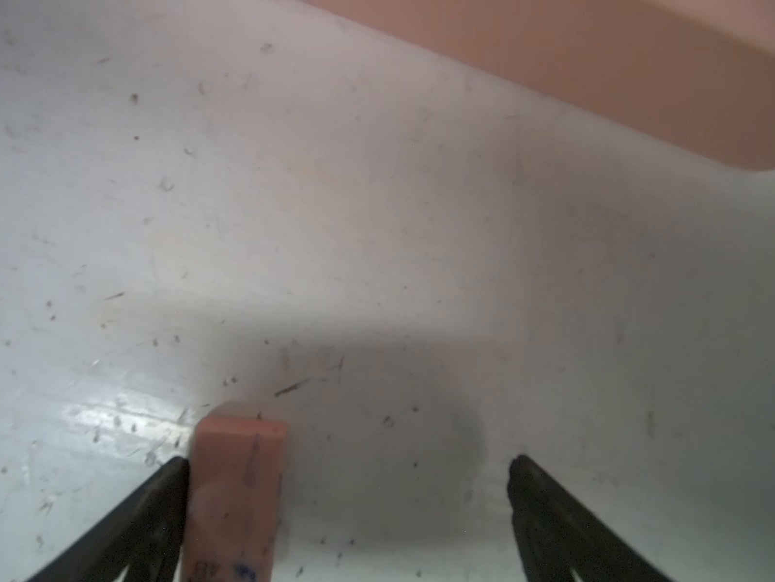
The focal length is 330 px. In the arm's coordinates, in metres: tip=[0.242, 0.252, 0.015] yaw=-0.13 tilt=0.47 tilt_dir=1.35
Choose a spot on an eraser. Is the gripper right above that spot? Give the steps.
Eraser: at (240, 484)
Where the gripper would land: (351, 461)
Error right in the picture: about -0.030 m
Error up in the picture: about 0.001 m
Picture right, in the arm's axes = (cos(yaw), sin(yaw)) = (cos(-0.13), sin(-0.13)) = (0.992, -0.130)
Picture up, in the arm's axes = (-sin(yaw), cos(yaw)) = (0.130, 0.992)
Move = error right * picture right + error up * picture up = -0.030 * (0.992, -0.130) + 0.001 * (0.130, 0.992) = (-0.030, 0.005) m
New position = tip + move = (0.242, 0.252) + (-0.030, 0.005) = (0.212, 0.257) m
Length of the move = sqrt((-0.030)^2 + 0.005^2) = 0.030 m
Lined up (within 0.02 m)? 0.030 >= 0.02, so no
